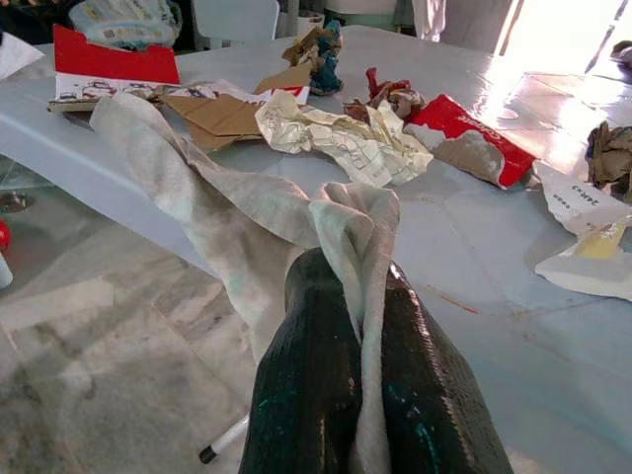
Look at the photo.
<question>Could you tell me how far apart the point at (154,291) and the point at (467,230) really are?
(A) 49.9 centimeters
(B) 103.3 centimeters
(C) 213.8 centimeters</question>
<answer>B</answer>
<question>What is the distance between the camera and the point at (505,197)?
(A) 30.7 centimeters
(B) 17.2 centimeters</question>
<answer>A</answer>
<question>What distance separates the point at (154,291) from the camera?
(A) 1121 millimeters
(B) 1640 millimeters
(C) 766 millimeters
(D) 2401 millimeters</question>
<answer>A</answer>
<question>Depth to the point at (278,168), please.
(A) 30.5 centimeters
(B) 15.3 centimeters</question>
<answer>A</answer>
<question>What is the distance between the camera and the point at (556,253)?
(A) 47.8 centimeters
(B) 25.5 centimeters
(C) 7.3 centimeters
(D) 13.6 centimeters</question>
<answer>B</answer>
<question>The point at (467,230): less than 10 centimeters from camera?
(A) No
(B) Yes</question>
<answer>A</answer>
